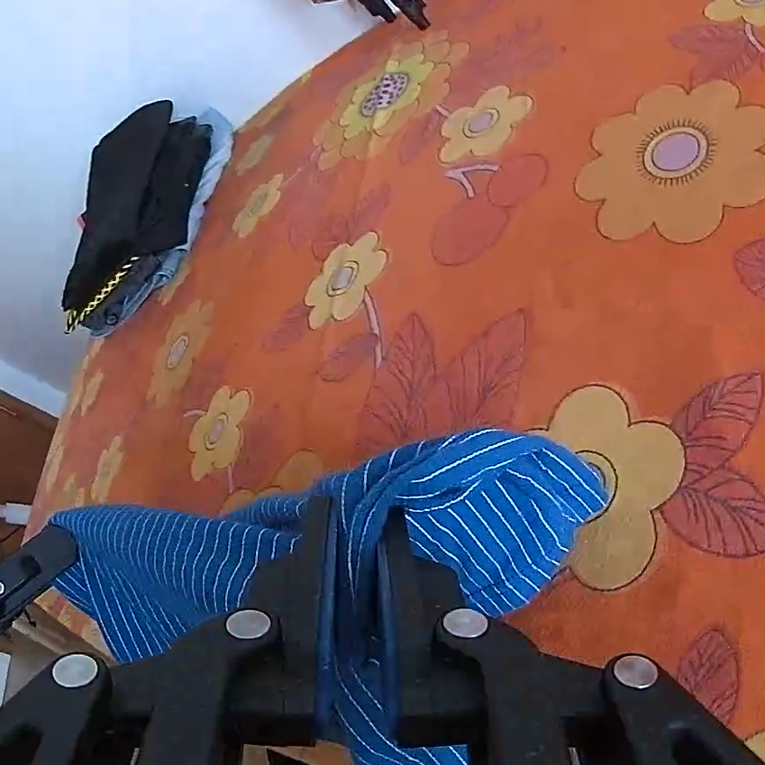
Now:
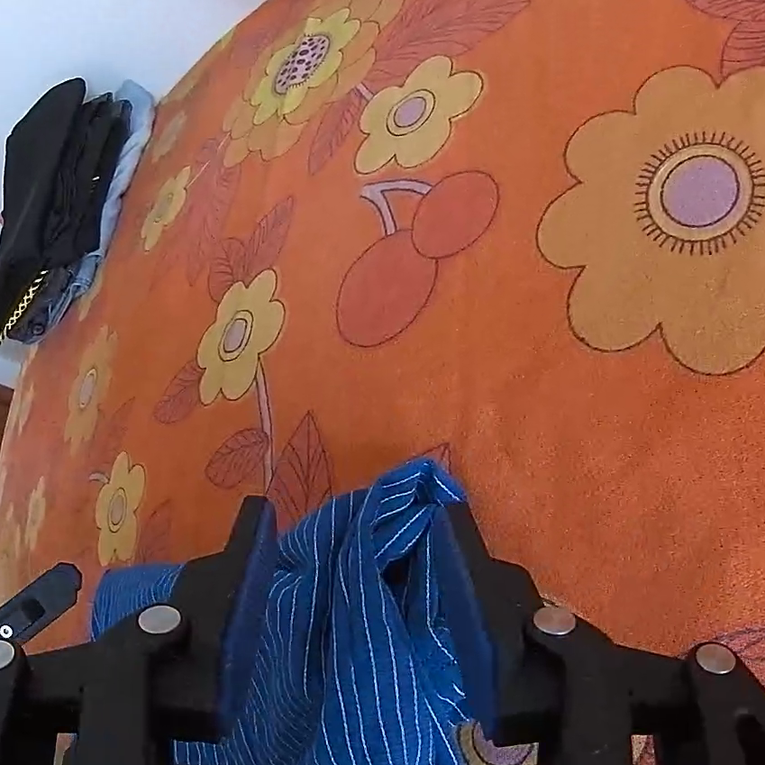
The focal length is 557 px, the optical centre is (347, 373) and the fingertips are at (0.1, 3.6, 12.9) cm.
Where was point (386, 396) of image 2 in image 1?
[473, 291]
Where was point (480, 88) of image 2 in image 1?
[532, 105]
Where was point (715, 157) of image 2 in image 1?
[685, 132]
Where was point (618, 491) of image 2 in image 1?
[635, 310]
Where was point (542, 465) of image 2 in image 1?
[586, 305]
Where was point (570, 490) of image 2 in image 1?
[605, 315]
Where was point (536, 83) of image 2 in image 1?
[570, 99]
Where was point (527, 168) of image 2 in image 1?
[566, 149]
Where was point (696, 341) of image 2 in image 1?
[677, 227]
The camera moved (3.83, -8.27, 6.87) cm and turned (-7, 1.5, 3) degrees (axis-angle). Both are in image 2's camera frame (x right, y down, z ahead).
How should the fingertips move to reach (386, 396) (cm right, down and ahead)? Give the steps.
Match in image 1: (473, 291)
Lens distortion: small
Without the rotation = (473, 291) rotated by (7, -1.5, -3) degrees = (455, 214)
Shift in y = 214 - 396 = -182 px
Pixels from centre = 214 - 373 = -159 px
Depth = (focal length * move down - pixels from centre * move ahead) / shift = (557 * (-8.27) - (-159) * 6.87) / (-182) = (-4606.39 - (-1092.33)) / (-182) = -3514.06 / (-182) = 19.3 cm
Right of the camera = (x - centre x) * depth / focal length = (386 - 347) * 19.3 / 557 = 1.4 cm
Down from the camera = (y - centre y) * depth / focal length = (396 - 373) * 19.3 / 557 = 0.8 cm
Offset = (right, down, depth) - fingertips = (1.4, 0.8, 19.3) - (0.1, 3.6, 12.9) = (1.3, -2.8, 6.4) cm
Between the fingers? no
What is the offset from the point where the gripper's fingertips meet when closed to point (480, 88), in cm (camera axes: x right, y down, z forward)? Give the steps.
Match in image 1: (532, 105)
Lens distortion: too large to triangulate
Depth ~ 20.6 cm
Right of the camera ~ 5.6 cm
Down from the camera ~ -11.9 cm
Offset = (right, down, depth) - fingertips = (5.6, -11.9, 20.6) - (0.1, 3.6, 12.9) = (5.5, -15.5, 7.7) cm
Between the fingers? no
